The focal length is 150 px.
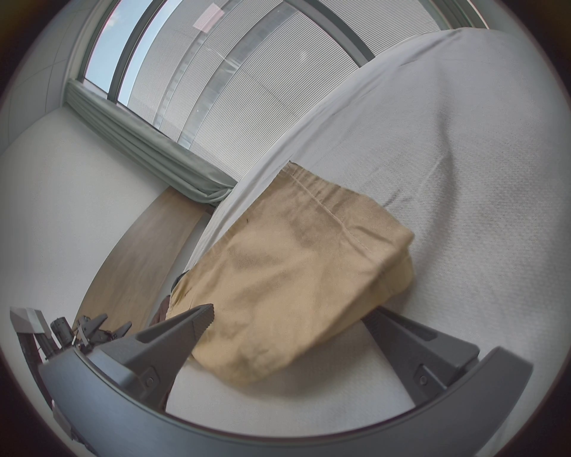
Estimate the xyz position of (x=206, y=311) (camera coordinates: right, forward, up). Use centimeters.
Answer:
(-4.9, 8.3, -5.2)

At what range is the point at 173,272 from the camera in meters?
0.847

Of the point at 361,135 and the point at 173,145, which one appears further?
the point at 173,145

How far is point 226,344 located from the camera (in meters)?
0.097

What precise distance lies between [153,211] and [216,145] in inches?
27.92

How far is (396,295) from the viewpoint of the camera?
62mm

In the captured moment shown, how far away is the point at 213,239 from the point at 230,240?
0.970ft

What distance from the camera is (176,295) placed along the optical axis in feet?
1.073

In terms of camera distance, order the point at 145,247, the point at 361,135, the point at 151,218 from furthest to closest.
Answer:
the point at 151,218 > the point at 145,247 > the point at 361,135

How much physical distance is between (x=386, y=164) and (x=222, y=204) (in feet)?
3.661

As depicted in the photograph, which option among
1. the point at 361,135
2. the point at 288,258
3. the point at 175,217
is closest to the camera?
the point at 288,258

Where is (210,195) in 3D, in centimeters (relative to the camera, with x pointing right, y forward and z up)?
(-61.2, 117.8, 27.2)

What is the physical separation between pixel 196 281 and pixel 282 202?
0.271 metres

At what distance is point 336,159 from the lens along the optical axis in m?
0.178

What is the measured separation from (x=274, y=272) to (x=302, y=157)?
23.9 cm

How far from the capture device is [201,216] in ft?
3.909

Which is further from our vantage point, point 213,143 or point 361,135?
point 213,143

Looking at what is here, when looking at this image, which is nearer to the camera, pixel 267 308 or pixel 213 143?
pixel 267 308

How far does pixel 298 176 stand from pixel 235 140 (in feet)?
3.675

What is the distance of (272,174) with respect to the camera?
14.96 inches

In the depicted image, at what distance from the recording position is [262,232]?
19.8 centimetres

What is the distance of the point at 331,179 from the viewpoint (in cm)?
16.2

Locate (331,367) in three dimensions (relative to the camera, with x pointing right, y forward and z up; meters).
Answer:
(0.025, 0.064, -0.075)
